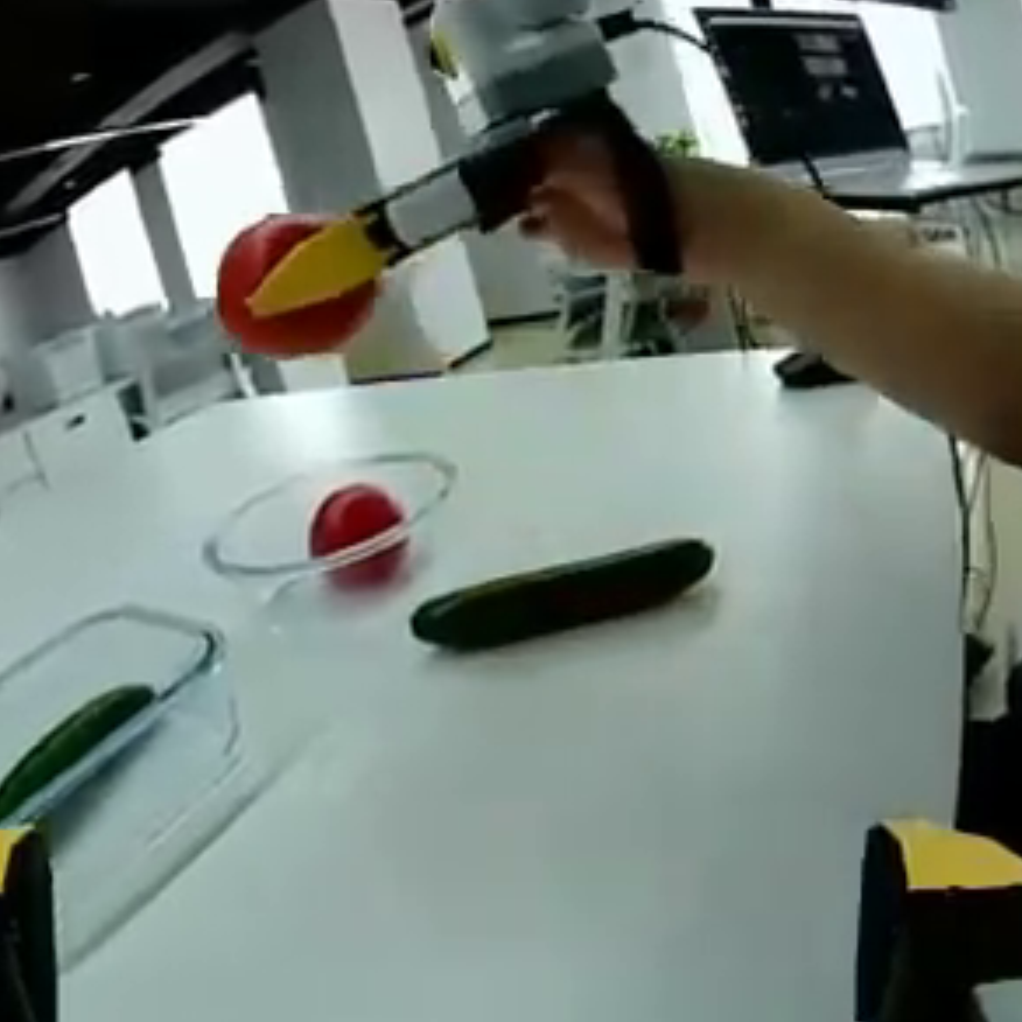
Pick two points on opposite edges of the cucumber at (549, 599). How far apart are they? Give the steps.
True size ≈ 16.3 cm
Opposite edges: (415, 632), (711, 560)
Size in the image = √((711 - 415)² + (632 - 560)²) = 305 px
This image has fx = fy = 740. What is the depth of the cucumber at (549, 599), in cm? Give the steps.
Distance = focal length × true size / size in the image = 740 × 16.3 / 305 = 39.5 cm
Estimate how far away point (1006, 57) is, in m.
2.823
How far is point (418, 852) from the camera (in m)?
0.270
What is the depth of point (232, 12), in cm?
383.2
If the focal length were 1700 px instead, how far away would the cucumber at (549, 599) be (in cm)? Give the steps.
Distance = focal length × true size / size in the image = 1700 × 16.3 / 305 = 90.9 cm
